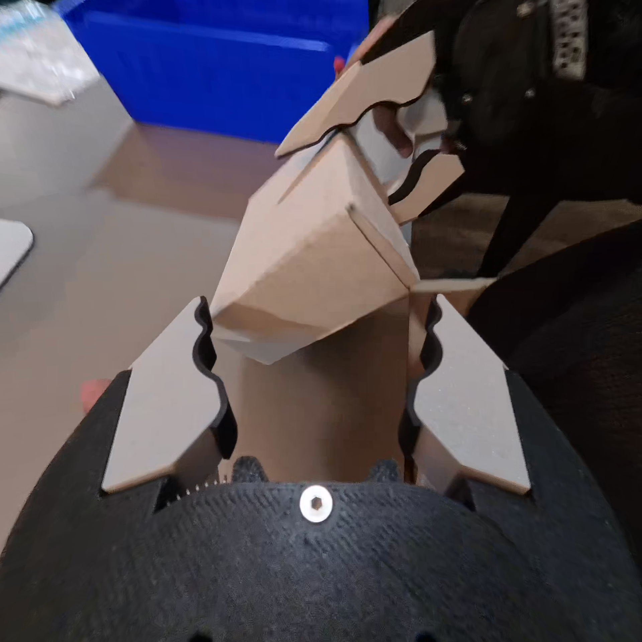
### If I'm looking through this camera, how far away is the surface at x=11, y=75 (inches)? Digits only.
15.6

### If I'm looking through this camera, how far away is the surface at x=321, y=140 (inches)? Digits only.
6.4

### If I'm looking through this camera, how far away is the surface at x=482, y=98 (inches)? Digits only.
6.3

